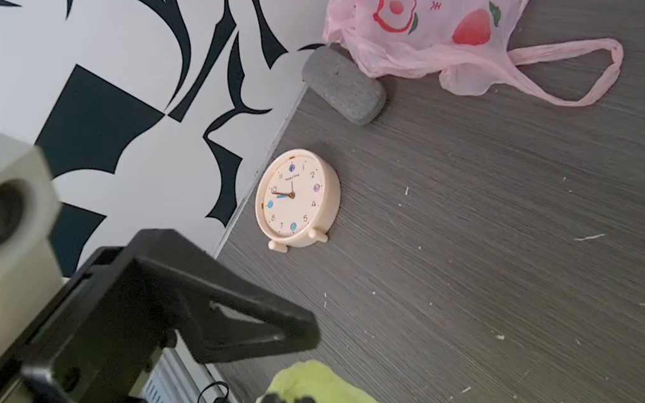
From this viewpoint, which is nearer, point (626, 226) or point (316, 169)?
point (626, 226)

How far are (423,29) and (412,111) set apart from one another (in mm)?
98

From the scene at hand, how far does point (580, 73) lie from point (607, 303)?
20.6 cm

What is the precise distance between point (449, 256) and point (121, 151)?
446 mm

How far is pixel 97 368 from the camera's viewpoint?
153mm

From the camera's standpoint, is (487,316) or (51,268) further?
(487,316)

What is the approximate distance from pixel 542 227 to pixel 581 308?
0.235 feet

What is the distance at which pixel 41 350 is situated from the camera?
0.463ft

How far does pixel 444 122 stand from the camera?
0.503 meters

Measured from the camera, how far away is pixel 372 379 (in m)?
0.474

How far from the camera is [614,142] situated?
398mm

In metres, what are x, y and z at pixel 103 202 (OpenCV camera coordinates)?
(-0.310, -0.001, 0.585)

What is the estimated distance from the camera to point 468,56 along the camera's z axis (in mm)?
467

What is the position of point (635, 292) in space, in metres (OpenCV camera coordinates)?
(0.254, 0.068, 0.364)

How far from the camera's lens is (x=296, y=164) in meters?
0.585

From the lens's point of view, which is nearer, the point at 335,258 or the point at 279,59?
the point at 335,258

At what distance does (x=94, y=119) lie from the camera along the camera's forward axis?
53.6 cm

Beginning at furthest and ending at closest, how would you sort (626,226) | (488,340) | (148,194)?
(148,194) > (488,340) > (626,226)

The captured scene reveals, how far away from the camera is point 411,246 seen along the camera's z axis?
489 mm

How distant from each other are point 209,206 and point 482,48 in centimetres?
47.1

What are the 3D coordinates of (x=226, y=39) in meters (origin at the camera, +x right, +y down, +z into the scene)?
(-0.145, -0.226, 0.611)

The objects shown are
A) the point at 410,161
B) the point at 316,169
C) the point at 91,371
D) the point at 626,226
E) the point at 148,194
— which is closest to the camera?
the point at 91,371

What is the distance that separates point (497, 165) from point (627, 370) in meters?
0.196
